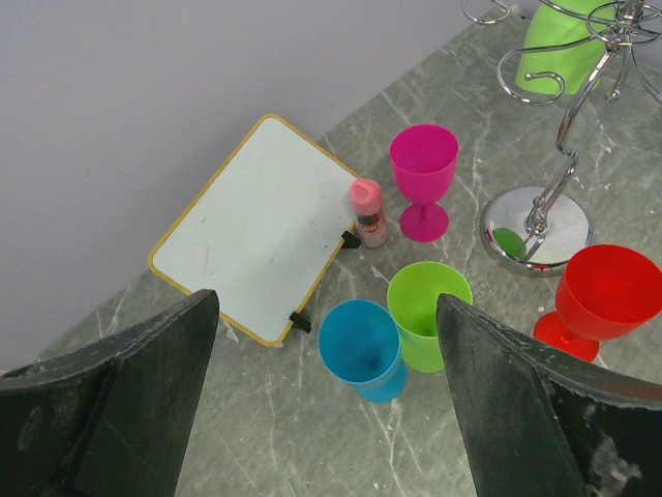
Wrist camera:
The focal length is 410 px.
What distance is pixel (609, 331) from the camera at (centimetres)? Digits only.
37.0

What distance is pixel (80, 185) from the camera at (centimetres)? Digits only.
53.9

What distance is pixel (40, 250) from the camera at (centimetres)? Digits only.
55.8

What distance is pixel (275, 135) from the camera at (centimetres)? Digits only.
61.8

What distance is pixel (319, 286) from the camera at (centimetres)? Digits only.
61.8

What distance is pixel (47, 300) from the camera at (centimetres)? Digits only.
61.4

